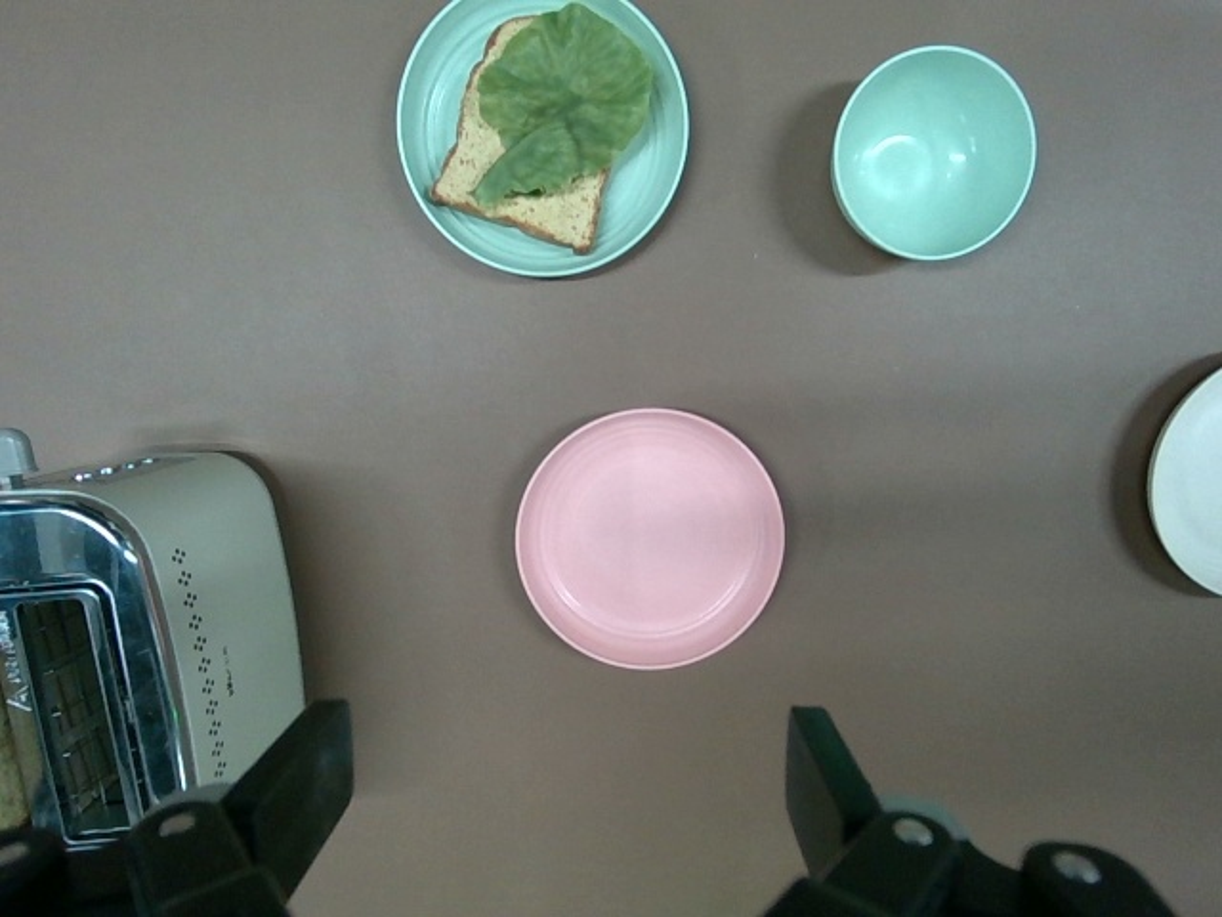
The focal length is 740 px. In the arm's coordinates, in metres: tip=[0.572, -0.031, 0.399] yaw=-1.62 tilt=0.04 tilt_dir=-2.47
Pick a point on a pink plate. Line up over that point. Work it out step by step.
Pink plate: at (652, 524)
Where the gripper would land: (591, 489)
Offset right in the image ≈ 0.045 m
Offset up in the image ≈ -0.029 m
Image right, in the arm's axes = (cos(yaw), sin(yaw)) = (cos(-1.62), sin(-1.62)) = (-0.049, -0.999)
Image up, in the arm's axes = (-sin(yaw), cos(yaw)) = (0.999, -0.049)
Move = offset right × image right + offset up × image up = 0.045 × (-0.049, -0.999) + (-0.029) × (0.999, -0.049) = (-0.031, -0.044) m
Target = tip + move = (0.572, -0.031) + (-0.031, -0.044) = (0.541, -0.075) m
Length of the move = √((-0.031)² + (-0.044)²) = 0.054 m
Lined up before the move (within 0.02 m)? 0.054 ≥ 0.02, so no
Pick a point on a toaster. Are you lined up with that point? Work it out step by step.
Toaster: at (149, 658)
Where the gripper would land: (591, 489)
Offset right in the image ≈ -0.235 m
Offset up in the image ≈ -0.061 m
Image right, in the arm's axes = (cos(yaw), sin(yaw)) = (cos(-1.62), sin(-1.62)) = (-0.049, -0.999)
Image up, in the arm's axes = (-sin(yaw), cos(yaw)) = (0.999, -0.049)
Move = offset right × image right + offset up × image up = -0.235 × (-0.049, -0.999) + (-0.061) × (0.999, -0.049) = (-0.049, 0.238) m
Target = tip + move = (0.572, -0.031) + (-0.049, 0.238) = (0.523, 0.207) m
Length of the move = √((-0.049)² + 0.238²) = 0.243 m
Lined up (within 0.02 m)? 0.243 ≥ 0.02, so no
